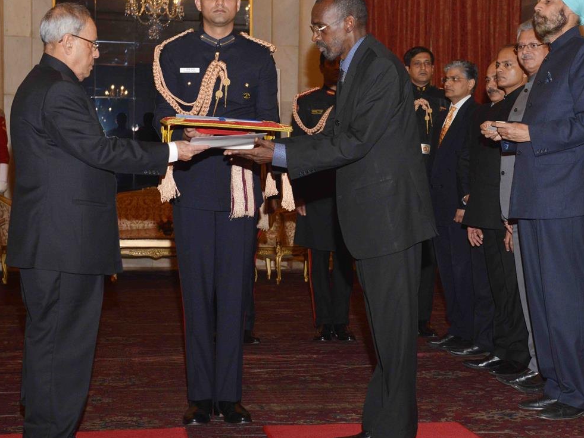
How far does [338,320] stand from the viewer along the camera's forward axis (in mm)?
5709

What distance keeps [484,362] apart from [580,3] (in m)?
2.03

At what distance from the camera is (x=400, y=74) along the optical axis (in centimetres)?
311

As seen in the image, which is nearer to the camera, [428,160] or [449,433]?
[449,433]

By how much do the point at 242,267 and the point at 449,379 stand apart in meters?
1.49

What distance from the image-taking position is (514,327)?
4.72m

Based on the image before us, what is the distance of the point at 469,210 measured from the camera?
16.1 feet

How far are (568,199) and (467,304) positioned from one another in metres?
1.77

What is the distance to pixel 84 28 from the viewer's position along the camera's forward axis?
10.3 ft

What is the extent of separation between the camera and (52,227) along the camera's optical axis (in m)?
3.04

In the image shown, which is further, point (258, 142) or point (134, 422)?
point (134, 422)

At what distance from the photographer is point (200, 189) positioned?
3.66 meters

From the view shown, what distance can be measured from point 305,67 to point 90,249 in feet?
21.7

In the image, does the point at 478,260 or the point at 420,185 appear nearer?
the point at 420,185

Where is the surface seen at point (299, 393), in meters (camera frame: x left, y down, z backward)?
(-0.04, 0.86, -4.32)

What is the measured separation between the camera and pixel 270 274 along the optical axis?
9050mm

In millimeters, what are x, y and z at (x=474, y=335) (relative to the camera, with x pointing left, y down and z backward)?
(-1099, 706, -5253)

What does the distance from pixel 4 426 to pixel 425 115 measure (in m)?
3.37

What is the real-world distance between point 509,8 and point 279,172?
24.2 feet

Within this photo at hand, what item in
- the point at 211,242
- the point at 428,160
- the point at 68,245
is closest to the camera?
the point at 68,245

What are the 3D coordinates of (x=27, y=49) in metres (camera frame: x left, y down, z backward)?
(2.85, -1.83, -9.58)

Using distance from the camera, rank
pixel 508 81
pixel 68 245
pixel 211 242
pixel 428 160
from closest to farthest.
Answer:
pixel 68 245, pixel 211 242, pixel 508 81, pixel 428 160

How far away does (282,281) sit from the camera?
8.76 m
